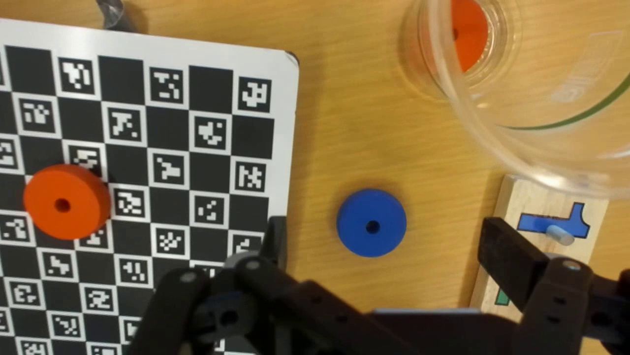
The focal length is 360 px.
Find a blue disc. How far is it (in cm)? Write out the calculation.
Position in the image: (372, 222)
Edge pixels: (336, 223), (406, 223)
Apparent span = 406 − 336 = 70 px
Real span ≈ 3.7 cm
Distance from the camera = focal length × real span / apparent span = 360 × 3.7 / 70 = 19.0 cm
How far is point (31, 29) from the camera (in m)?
0.157
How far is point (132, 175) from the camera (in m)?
0.179
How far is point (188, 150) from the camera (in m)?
0.175
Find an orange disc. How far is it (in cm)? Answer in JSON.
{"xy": [469, 32], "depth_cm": 16.8}
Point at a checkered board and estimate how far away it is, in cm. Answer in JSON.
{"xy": [207, 173], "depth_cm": 17.9}
